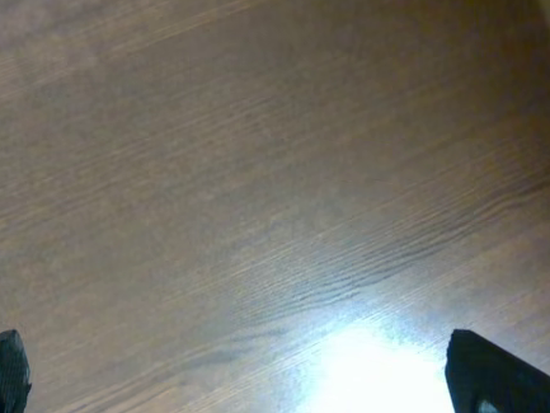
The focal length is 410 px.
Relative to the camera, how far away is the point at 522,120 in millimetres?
437

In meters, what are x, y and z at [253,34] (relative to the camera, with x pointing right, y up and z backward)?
(-0.020, 0.152, -0.363)

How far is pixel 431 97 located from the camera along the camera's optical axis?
16.12 inches

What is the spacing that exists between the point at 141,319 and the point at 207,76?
0.213 metres

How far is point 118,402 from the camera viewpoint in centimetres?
32.3

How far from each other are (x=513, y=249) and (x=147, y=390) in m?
0.366

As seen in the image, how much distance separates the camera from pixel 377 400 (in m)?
0.385

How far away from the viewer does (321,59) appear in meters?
0.380

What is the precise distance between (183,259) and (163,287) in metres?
0.028

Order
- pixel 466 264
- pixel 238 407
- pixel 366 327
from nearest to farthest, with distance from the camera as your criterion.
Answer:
pixel 238 407, pixel 366 327, pixel 466 264

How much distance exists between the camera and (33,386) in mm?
306

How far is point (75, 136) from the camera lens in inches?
12.57

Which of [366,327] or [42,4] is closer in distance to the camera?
[42,4]

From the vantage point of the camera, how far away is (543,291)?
0.437 m

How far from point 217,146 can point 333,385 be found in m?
0.234

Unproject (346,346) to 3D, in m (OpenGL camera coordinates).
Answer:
(0.062, -0.125, -0.379)

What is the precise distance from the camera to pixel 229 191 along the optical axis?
13.91 inches

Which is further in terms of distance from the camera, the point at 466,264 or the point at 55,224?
the point at 466,264

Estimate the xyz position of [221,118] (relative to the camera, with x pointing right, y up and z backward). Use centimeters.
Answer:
(-4.7, 7.6, -35.3)

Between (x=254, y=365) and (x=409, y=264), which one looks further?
(x=409, y=264)

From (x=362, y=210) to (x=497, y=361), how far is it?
30.7cm

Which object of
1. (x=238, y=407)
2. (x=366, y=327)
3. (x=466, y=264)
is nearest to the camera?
(x=238, y=407)

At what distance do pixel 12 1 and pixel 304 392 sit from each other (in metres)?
0.410
